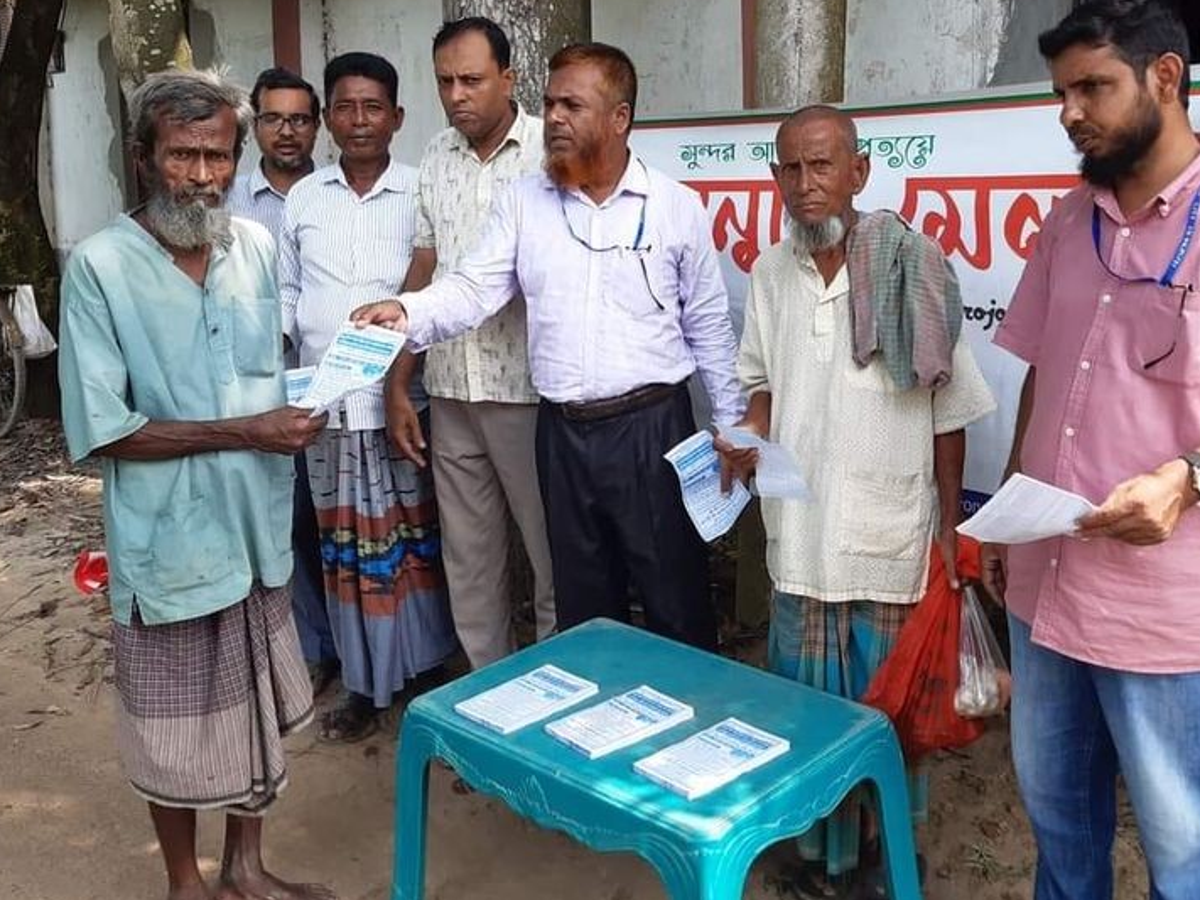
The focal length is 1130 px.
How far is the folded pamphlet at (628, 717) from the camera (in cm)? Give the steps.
Edge pixels: (545, 728), (694, 713)
Actual span: about 27.1 cm
Apparent span = sqrt((694 - 545)^2 + (728 - 713)^2) = 150 px
Distance = focal length * actual span / apparent span = 1130 * 27.1 / 150 = 204.2 cm
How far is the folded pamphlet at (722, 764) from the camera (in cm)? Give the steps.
Edge pixels: (634, 768), (790, 745)
Actual span: about 26.7 cm
Apparent span = sqrt((790 - 634)^2 + (768 - 745)^2) = 158 px
Distance = focal length * actual span / apparent span = 1130 * 26.7 / 158 = 191.0 cm
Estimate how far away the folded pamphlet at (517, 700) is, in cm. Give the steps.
Edge pixels: (455, 709), (597, 687)
Actual span: about 27.5 cm
Apparent span = sqrt((597 - 455)^2 + (709 - 687)^2) = 144 px
Distance = focal length * actual span / apparent span = 1130 * 27.5 / 144 = 215.8 cm
